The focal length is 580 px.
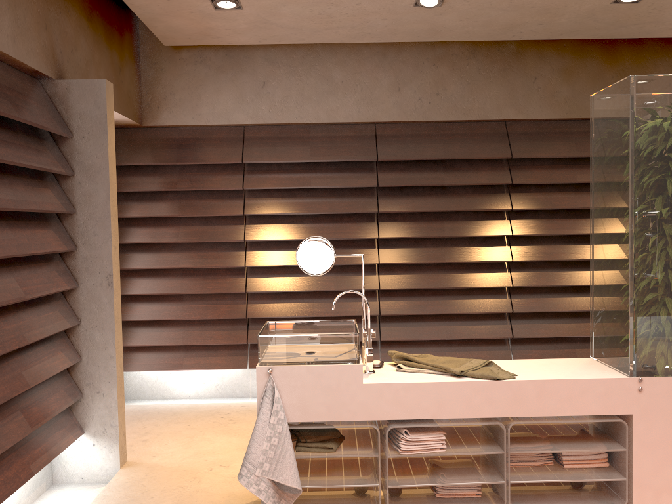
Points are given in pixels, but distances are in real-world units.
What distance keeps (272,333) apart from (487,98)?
104 inches

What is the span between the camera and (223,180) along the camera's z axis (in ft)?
14.0

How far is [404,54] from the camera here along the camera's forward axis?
4.28 meters

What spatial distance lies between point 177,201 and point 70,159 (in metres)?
1.36

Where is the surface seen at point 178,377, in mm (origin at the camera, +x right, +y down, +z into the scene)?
(-1208, 960, 4471)

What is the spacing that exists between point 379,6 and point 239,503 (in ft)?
8.99

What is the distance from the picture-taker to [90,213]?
2957 millimetres

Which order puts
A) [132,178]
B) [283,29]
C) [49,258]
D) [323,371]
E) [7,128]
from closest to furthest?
1. [323,371]
2. [7,128]
3. [49,258]
4. [283,29]
5. [132,178]

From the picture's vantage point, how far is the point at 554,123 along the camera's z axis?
14.4ft

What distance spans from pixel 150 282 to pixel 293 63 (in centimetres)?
192

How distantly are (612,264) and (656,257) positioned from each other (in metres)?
0.18

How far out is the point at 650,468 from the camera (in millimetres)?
2358

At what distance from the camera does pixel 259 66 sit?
4270 millimetres

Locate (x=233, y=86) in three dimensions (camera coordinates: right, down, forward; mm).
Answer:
(-755, -1213, 4276)

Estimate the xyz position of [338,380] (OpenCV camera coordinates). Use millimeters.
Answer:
(12, 516, 2328)

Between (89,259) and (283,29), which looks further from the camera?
(283,29)

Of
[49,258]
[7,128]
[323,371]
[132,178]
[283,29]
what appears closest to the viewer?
[323,371]

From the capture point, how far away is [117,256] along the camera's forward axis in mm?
3047

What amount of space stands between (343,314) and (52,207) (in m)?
2.20

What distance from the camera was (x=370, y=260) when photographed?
14.0ft

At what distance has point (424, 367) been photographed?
8.15 feet

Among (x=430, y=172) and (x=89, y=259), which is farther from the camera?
(x=430, y=172)

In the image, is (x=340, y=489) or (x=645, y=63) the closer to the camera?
(x=340, y=489)
